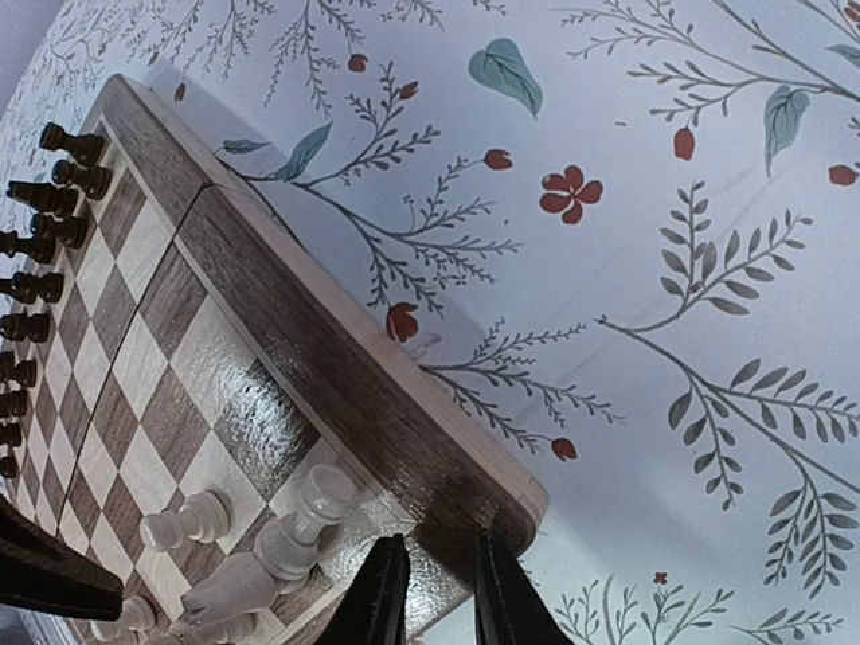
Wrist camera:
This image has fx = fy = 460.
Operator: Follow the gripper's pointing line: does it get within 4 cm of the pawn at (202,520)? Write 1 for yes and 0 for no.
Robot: 0
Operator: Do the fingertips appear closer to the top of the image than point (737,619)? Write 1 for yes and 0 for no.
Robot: 1.
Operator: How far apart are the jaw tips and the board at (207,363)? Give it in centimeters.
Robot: Something like 8.8 cm.
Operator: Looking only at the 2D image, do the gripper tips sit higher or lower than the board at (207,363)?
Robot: The gripper tips are lower in the 2D image.
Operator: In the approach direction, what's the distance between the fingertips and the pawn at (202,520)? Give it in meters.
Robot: 0.018 m along the approach axis.
